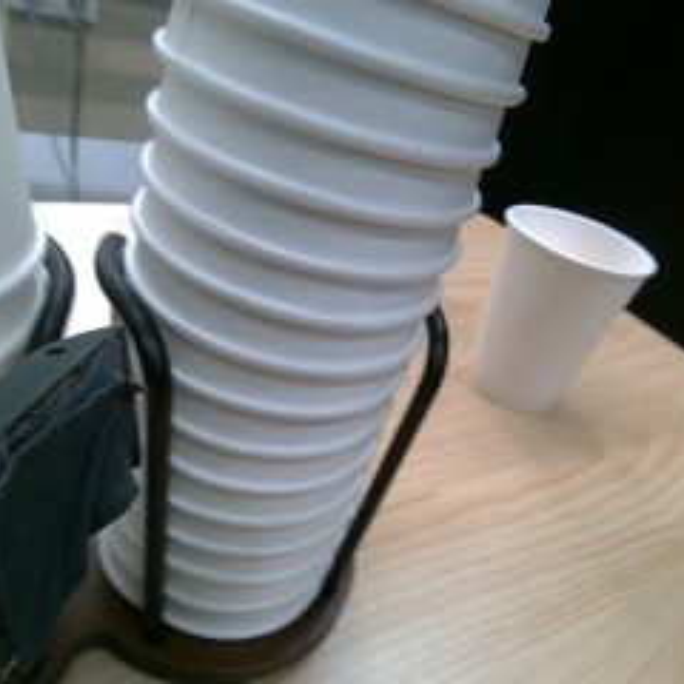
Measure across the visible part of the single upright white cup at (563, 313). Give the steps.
Physical size ≈ 12.8 cm
Endpoints: (540, 413), (586, 218)
Size in the image = √((586 - 540)² + (413 - 218)²) = 200 px
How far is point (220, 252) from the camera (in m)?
0.14
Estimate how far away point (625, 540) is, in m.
0.32
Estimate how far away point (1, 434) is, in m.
0.07
